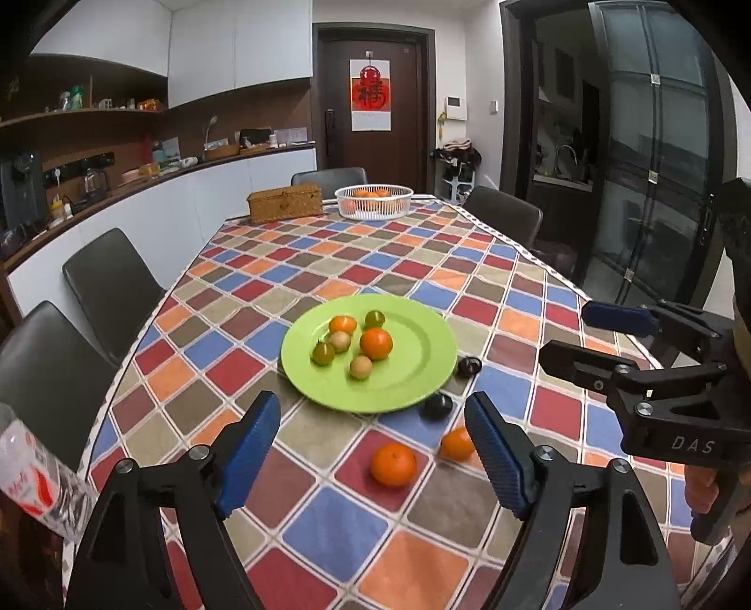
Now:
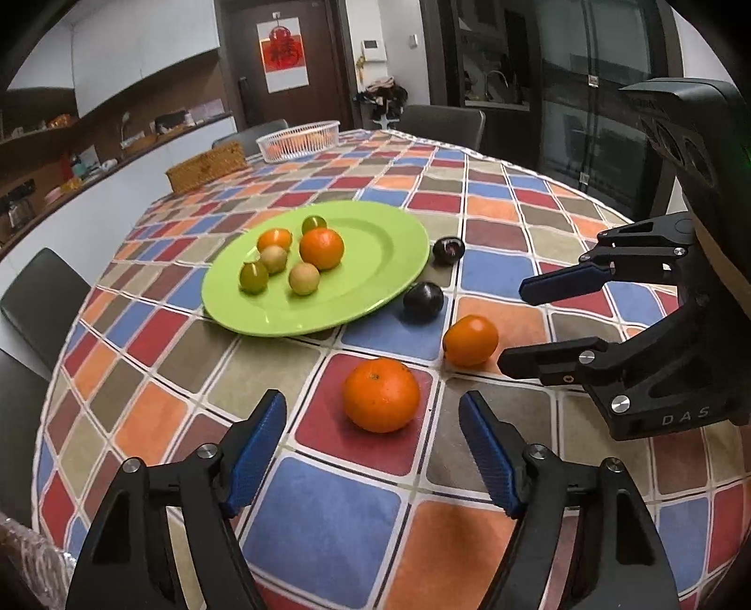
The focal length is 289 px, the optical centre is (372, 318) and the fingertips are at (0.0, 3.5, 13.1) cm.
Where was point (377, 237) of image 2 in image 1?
[420, 339]
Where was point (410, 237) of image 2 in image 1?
[444, 351]
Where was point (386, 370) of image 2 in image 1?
[400, 447]
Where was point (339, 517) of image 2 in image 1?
[350, 528]
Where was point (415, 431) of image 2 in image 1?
[408, 489]
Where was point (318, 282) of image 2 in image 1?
[370, 372]
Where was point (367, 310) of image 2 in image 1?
[399, 407]
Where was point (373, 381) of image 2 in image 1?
[390, 451]
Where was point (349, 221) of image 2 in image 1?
[402, 318]
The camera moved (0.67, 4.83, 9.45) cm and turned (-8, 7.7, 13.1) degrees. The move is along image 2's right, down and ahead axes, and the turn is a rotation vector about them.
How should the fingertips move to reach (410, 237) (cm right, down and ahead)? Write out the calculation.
In image 1: (444, 351)
Lens distortion: small
Without the rotation = (444, 351) rotated by (8, -7.7, -13.1) degrees = (405, 298)
Shift in y = 298 − 237 = 61 px
Pixels from centre = 298 − 318 = -20 px
Depth = (focal length × move down − pixels from centre × move ahead) ÷ shift = (289 × 4.83 − (-20) × 9.45) ÷ 61 = (1395.87 − (-189)) ÷ 61 = 1584.87 ÷ 61 = 26.0 cm
Right of the camera ≈ 3.6 cm
Down from the camera ≈ -7.6 cm
From the fingertips = (right, down, depth) − fingertips = (3.6, -7.6, 26.0) − (0.0, 3.5, 13.1) = (3.6, -11.1, 12.9) cm
Between the fingers? no
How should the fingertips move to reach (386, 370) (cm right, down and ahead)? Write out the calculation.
In image 1: (400, 447)
Lens distortion: too large to triangulate
Depth by eye ≈ 13.9 cm
Right of the camera = (x − centre x) × depth ÷ focal length = (386 − 372) × 13.9 ÷ 289 = 0.7 cm
Down from the camera = (y − centre y) × depth ÷ focal length = (370 − 318) × 13.9 ÷ 289 = 2.5 cm
From the fingertips = (right, down, depth) − fingertips = (0.7, 2.5, 13.9) − (0.0, 3.5, 13.1) = (0.7, -1.0, 0.8) cm
Between the fingers? maybe
